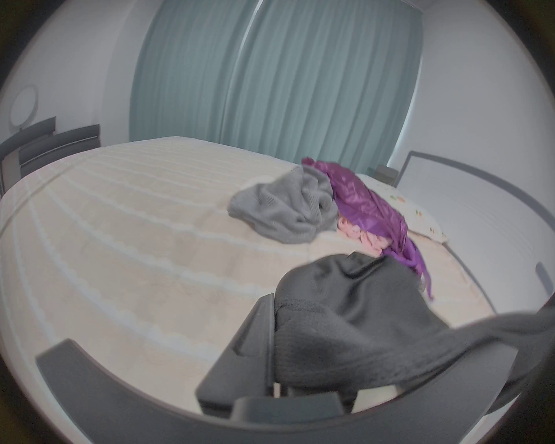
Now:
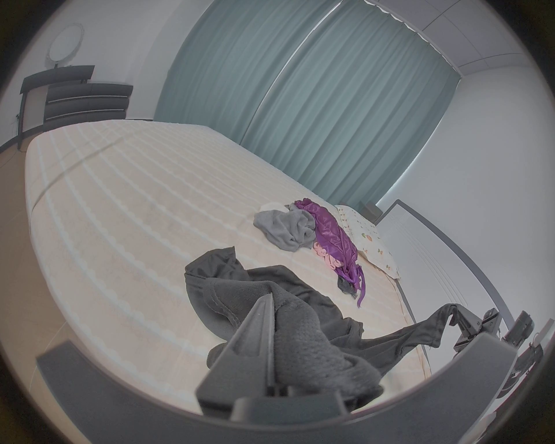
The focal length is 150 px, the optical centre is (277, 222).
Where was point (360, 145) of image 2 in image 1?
[349, 105]
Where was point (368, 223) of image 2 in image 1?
[388, 186]
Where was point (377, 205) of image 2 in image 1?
[389, 165]
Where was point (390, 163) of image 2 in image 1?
[387, 116]
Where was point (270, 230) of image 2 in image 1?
[255, 214]
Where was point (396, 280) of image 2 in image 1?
[445, 243]
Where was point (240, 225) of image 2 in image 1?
[202, 221]
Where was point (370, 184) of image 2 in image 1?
[374, 145]
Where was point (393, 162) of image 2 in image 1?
[390, 113]
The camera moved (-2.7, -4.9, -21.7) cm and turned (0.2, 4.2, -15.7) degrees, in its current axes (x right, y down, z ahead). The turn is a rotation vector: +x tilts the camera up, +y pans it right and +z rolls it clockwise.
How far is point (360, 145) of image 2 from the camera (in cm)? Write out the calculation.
In image 1: (349, 105)
Lens distortion: too large to triangulate
Estimated depth ≈ 131.9 cm
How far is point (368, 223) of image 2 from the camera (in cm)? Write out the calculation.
In image 1: (388, 186)
Lens distortion: too large to triangulate
Estimated depth ≈ 122.2 cm
